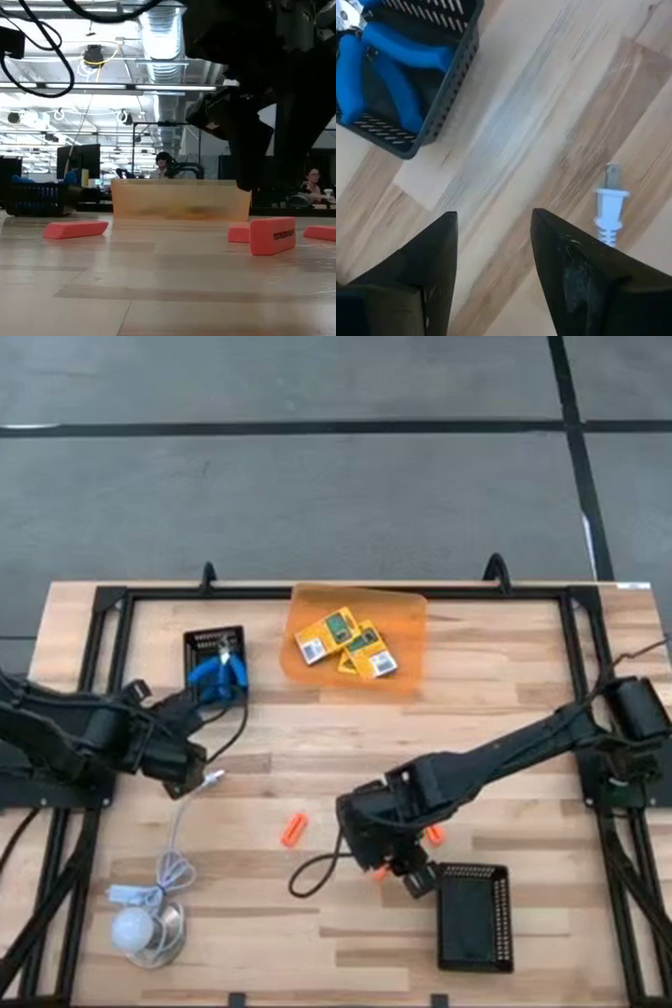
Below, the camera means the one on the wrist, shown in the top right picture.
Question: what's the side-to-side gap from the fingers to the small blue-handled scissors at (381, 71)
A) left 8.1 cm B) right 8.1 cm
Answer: A)

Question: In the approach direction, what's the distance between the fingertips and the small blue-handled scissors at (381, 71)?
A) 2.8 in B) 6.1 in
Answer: B)

